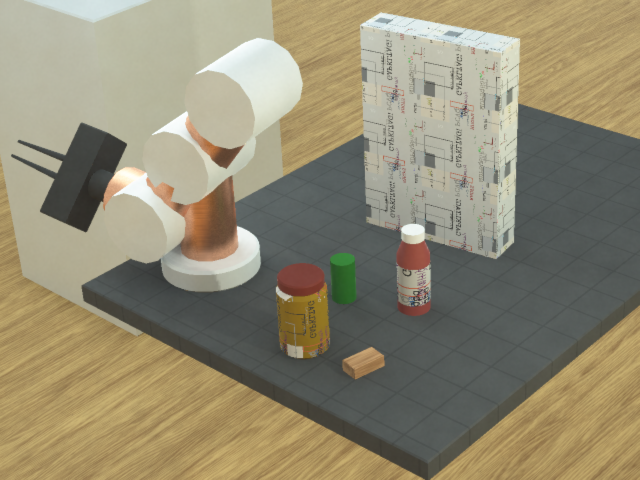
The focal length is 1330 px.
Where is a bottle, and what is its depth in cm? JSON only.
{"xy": [413, 272], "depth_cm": 174.3}
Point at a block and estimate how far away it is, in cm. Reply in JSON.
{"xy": [363, 363], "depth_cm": 165.9}
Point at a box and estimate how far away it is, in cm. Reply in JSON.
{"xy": [440, 131], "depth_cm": 184.7}
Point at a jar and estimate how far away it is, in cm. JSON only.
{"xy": [302, 311], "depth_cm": 165.8}
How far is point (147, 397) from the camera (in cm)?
290.0
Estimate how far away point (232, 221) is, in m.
1.85
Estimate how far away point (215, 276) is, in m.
1.83
